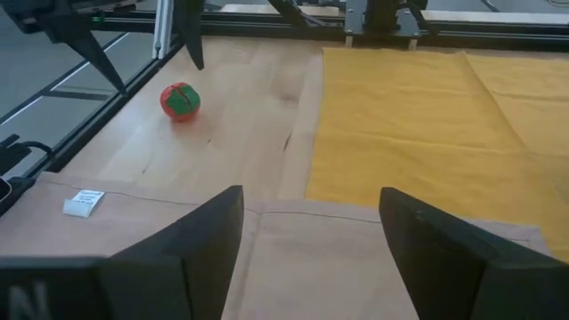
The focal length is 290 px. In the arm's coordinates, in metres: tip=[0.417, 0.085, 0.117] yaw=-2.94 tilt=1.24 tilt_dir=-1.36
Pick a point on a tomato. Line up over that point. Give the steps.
Tomato: at (179, 100)
Spot straight below the gripper: below the image
Gap right in the image ≈ -0.132 m
Gap up in the image ≈ 0.222 m
Image right, in the arm's axes = (cos(yaw), sin(yaw)) = (cos(-2.94), sin(-2.94)) = (-0.980, -0.200)
Image up, in the arm's axes = (-sin(yaw), cos(yaw)) = (0.200, -0.980)
Move = gap right * image right + gap up * image up = -0.132 * (-0.980, -0.200) + 0.222 * (0.200, -0.980) = (0.174, -0.191) m
Target = tip + move = (0.417, 0.085) + (0.174, -0.191) = (0.591, -0.106) m
Distance to move = sqrt(0.174^2 + (-0.191)^2) = 0.258 m
Lined up to begin with (within 0.02 m)? 0.258 >= 0.02, so no
